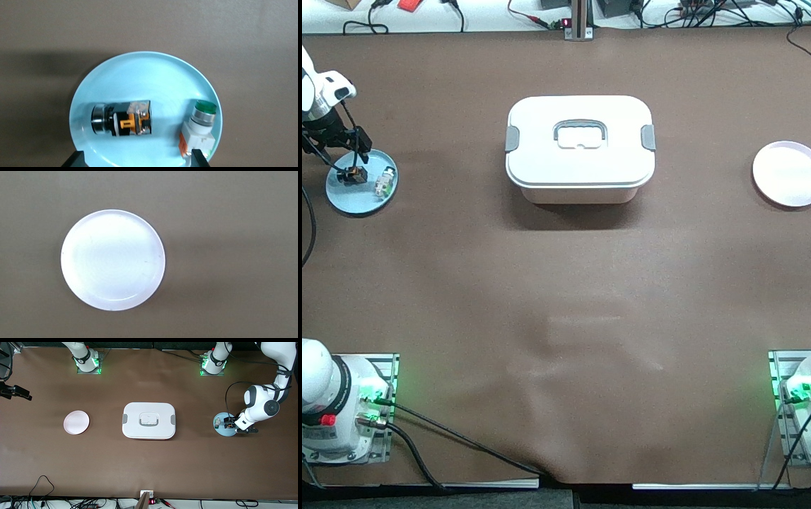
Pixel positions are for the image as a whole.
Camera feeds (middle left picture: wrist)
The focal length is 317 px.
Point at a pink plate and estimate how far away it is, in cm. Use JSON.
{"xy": [113, 260], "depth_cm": 57.7}
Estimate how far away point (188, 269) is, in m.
0.583
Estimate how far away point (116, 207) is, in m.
0.558
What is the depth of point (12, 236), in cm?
56.8
